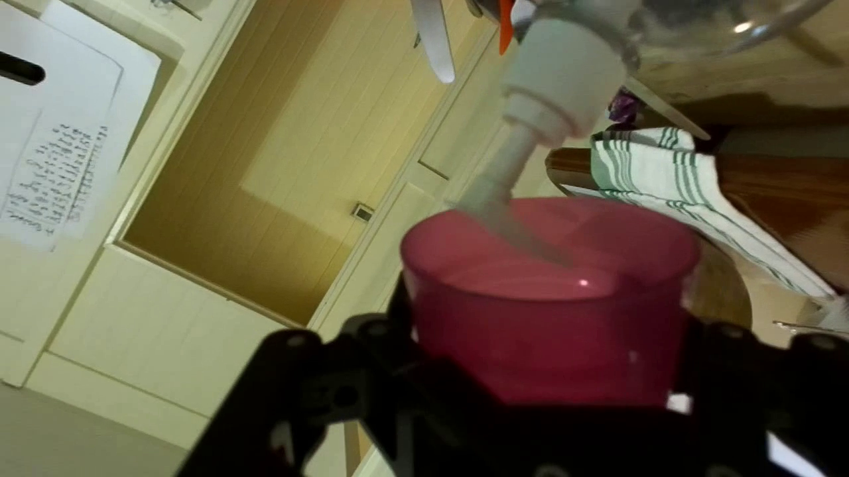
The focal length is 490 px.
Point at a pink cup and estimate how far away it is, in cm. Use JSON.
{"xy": [561, 333], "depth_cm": 11.2}
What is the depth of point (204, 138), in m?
2.68
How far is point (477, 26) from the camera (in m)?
2.89
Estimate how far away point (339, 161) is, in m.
2.80
